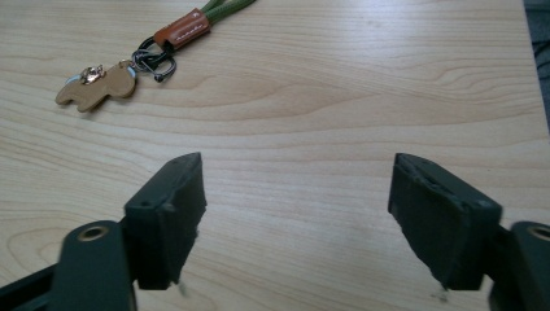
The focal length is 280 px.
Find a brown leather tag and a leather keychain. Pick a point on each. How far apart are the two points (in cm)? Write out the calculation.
Brown leather tag: at (190, 27), depth ≈ 20.1 cm
Leather keychain: at (97, 83), depth ≈ 19.5 cm
Offset across the image ≈ 7.5 cm
Depth offset = 20.1 - 19.5 = 0.6 cm
Total distance = √(offset across the image² + depth offset²) = √(7.5² + 0.6²) = 7.5 cm
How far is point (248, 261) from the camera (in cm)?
13.8
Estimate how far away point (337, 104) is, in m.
0.171
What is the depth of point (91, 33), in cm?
22.9
